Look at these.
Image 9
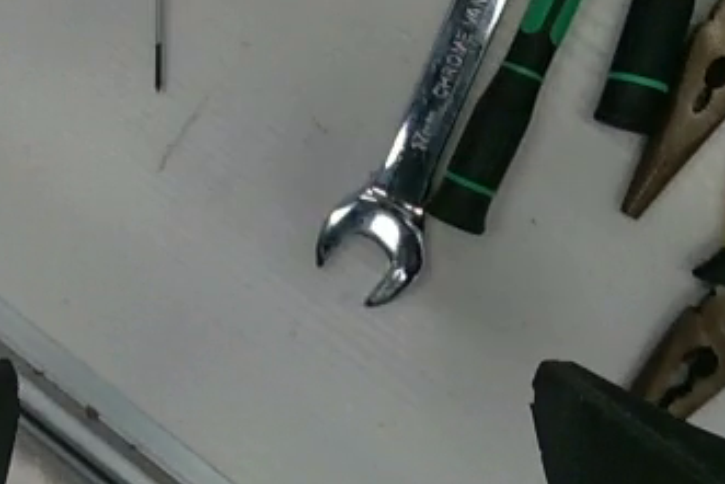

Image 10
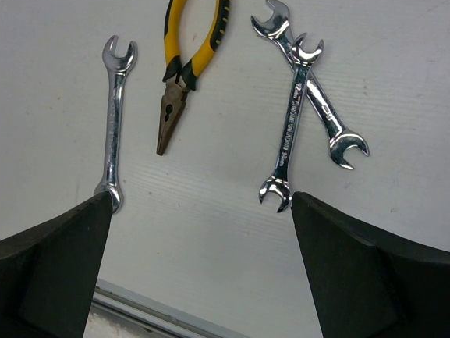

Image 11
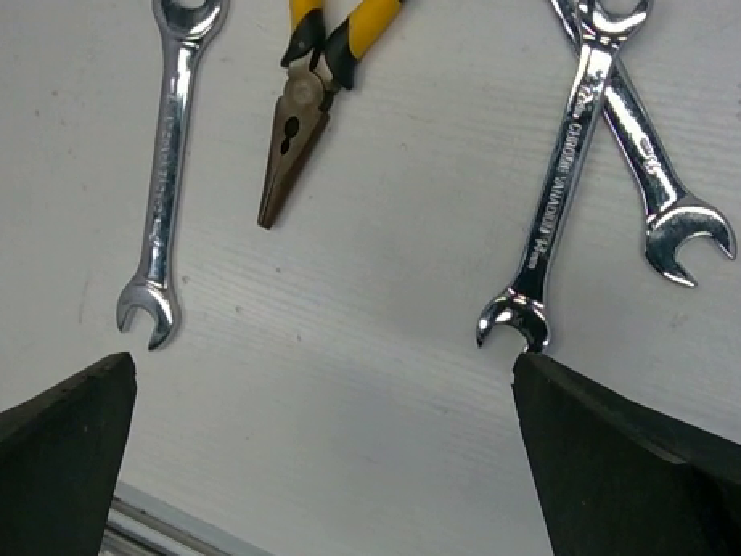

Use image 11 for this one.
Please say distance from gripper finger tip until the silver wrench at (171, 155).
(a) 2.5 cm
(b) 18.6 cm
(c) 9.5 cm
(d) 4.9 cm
(b) 18.6 cm

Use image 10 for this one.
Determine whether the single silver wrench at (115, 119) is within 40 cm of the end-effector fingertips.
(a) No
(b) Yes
(b) Yes

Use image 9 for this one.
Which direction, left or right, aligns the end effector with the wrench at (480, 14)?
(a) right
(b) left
(a) right

